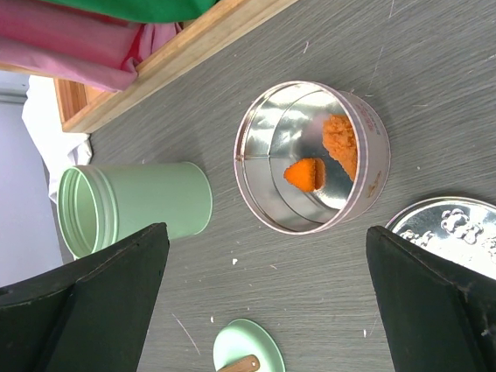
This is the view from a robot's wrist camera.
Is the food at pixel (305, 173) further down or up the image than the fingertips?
up
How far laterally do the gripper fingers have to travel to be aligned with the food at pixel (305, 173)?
right: 0.037 m
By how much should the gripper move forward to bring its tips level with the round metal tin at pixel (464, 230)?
approximately 0.071 m
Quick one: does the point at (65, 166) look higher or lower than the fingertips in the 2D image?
higher
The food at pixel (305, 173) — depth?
approximately 0.343 m
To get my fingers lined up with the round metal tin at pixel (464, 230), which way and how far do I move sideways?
right: 0.160 m
